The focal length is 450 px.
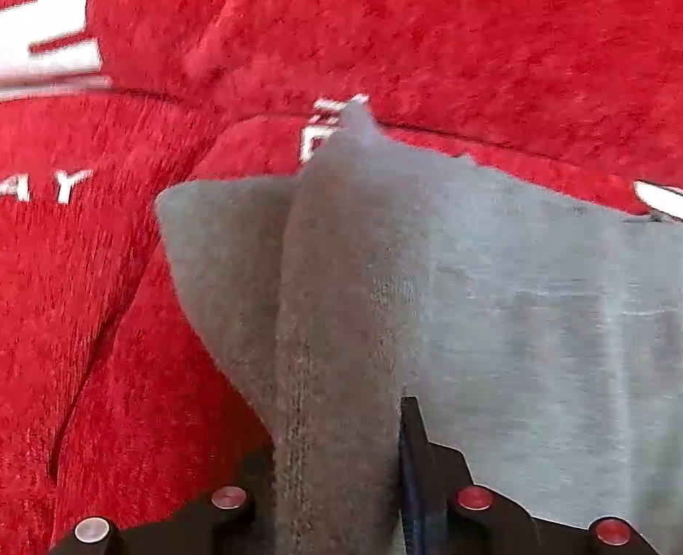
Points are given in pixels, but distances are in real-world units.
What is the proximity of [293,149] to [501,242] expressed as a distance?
0.466 ft

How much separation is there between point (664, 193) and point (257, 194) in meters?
0.283

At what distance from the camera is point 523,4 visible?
18.0 cm

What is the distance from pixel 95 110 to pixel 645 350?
1.279 feet

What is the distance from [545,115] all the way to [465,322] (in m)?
0.140

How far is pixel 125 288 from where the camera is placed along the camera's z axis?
0.789 feet

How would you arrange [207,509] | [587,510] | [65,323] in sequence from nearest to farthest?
[207,509]
[587,510]
[65,323]

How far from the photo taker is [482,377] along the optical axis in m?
0.173

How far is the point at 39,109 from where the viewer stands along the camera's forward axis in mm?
282

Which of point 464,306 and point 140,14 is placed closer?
point 464,306

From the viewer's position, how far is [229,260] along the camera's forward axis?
15.0 centimetres

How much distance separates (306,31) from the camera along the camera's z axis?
0.223 m

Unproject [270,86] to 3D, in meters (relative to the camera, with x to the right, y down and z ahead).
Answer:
(-0.046, -0.122, 0.268)

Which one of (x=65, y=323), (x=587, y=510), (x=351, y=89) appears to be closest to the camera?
(x=587, y=510)

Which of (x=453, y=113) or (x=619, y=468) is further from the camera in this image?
(x=453, y=113)

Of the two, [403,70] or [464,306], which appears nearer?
[464,306]

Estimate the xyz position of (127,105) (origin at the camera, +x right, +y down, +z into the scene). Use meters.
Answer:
(-0.163, -0.132, 0.300)

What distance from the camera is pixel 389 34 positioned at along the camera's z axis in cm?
21.4

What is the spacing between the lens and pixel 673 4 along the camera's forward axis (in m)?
0.149

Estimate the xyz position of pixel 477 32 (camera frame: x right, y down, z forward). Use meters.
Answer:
(0.068, -0.126, 0.200)

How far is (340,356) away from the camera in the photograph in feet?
0.435

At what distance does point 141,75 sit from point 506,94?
240 mm

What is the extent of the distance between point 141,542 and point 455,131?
26.2 centimetres
